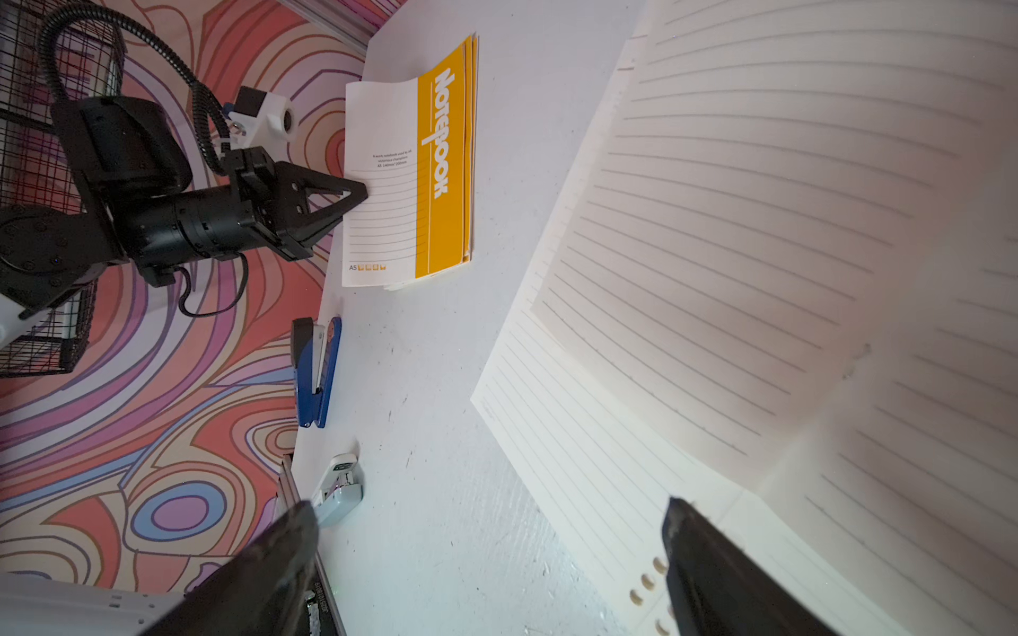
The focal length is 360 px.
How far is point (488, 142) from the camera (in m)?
0.300
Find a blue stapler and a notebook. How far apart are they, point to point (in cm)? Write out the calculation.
Blue stapler: pixel (313, 338), depth ≈ 50.2 cm
Notebook: pixel (408, 235), depth ≈ 35.9 cm
Gap across the image ≈ 19.9 cm
Depth gap = 50.2 - 35.9 = 14.3 cm
Straight-line distance = √(gap across the image² + depth gap²) = √(19.9² + 14.3²) = 24.5 cm
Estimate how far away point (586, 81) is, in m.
0.225
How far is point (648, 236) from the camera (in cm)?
17.3
